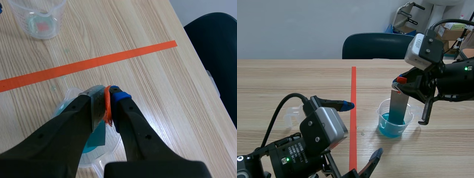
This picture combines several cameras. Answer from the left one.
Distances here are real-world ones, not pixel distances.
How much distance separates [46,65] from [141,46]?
0.23 metres

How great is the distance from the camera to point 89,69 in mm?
306

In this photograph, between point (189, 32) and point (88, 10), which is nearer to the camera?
point (88, 10)

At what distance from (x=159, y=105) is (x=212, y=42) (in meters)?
0.31

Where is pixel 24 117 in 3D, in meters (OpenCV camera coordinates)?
(-0.162, 0.049, 0.241)

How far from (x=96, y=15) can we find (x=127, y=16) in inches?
3.47

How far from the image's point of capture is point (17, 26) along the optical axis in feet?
0.90

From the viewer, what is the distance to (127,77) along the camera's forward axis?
33.5cm

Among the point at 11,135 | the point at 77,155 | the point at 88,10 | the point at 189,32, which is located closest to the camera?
the point at 77,155

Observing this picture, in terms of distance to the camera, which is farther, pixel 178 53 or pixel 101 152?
pixel 178 53

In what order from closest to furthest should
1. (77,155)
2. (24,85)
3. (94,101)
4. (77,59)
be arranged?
(77,155) < (94,101) < (24,85) < (77,59)

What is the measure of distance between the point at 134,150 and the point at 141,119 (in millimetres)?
17

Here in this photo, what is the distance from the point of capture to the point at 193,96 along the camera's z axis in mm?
397

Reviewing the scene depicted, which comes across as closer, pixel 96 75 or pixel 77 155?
pixel 77 155

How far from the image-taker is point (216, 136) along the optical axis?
390 mm

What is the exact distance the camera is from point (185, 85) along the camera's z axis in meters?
0.40

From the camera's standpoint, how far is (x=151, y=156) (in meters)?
0.06

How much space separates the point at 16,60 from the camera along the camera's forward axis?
0.26 metres

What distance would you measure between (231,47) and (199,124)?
27.1 cm

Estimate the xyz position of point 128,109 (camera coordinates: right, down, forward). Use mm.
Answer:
(5, 13, 90)

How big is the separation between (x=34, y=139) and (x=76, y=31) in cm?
30.2

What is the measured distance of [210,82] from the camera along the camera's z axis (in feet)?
1.44

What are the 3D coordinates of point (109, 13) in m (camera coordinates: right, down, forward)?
(-0.029, -0.188, 0.364)
